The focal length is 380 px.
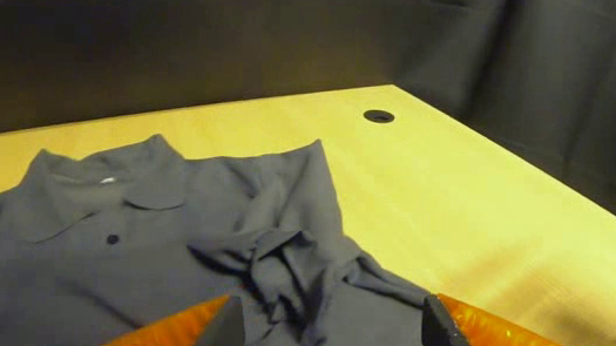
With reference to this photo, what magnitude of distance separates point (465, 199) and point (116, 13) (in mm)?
551

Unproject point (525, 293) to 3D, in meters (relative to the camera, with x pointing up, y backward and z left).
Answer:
(-0.145, -0.317, -0.215)

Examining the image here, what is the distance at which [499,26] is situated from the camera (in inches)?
26.79

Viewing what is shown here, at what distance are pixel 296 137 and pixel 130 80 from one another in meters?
0.28

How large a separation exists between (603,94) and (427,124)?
431 millimetres

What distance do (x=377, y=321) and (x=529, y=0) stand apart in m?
0.72

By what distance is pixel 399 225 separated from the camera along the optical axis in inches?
16.00

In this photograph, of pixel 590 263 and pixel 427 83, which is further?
pixel 427 83

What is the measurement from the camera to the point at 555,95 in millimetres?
607

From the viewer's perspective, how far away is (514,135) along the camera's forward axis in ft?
2.36

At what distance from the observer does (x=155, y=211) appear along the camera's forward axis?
391 mm

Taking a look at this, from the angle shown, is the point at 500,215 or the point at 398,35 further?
the point at 398,35

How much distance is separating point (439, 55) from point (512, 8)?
0.21m

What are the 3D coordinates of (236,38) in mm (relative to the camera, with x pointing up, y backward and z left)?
(237, -546, 116)

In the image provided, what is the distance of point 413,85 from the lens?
79.0 centimetres

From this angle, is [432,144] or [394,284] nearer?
[394,284]

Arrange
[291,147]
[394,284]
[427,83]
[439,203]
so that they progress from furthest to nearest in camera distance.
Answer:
[427,83] → [291,147] → [439,203] → [394,284]

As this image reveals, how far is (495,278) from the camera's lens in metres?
0.34

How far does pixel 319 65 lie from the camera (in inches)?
25.56

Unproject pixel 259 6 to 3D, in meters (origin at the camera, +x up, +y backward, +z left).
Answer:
(0.284, -0.515, 0.077)

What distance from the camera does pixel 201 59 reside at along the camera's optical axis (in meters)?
0.55

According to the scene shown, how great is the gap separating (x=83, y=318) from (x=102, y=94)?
405 mm

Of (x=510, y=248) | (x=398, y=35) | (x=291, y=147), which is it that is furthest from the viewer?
(x=398, y=35)
